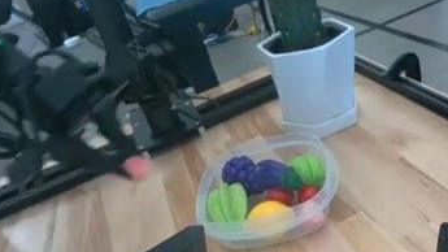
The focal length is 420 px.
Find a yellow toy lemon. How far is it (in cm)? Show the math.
Location: (272, 214)
Edges: (263, 235), (277, 203)
Span in pixels = √((277 − 263)² + (235 − 203)²) = 35 px
Actual span ≈ 4.0 cm
Depth = focal length × actual span / span in pixels = 420 × 4.0 / 35 = 48.0 cm
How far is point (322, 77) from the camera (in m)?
0.585
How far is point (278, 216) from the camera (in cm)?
45.6
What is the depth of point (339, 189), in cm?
53.5
